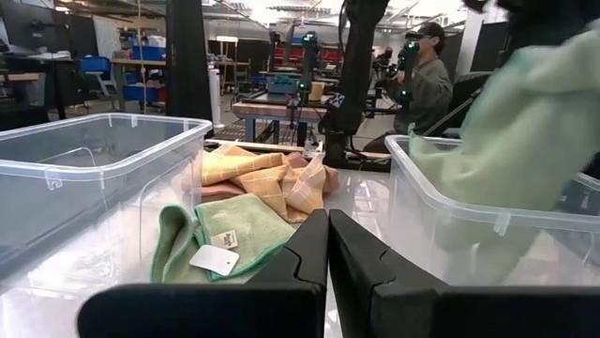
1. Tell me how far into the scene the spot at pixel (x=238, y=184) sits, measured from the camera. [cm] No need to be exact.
54cm
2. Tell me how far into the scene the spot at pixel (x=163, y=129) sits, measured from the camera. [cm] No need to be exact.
48cm
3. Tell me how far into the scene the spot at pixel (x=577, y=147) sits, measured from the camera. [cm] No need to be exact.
24cm
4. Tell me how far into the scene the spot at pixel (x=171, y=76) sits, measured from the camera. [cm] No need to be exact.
330cm
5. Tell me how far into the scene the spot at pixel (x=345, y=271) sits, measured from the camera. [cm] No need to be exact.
8cm
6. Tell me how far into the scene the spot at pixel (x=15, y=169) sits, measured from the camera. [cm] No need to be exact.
25cm
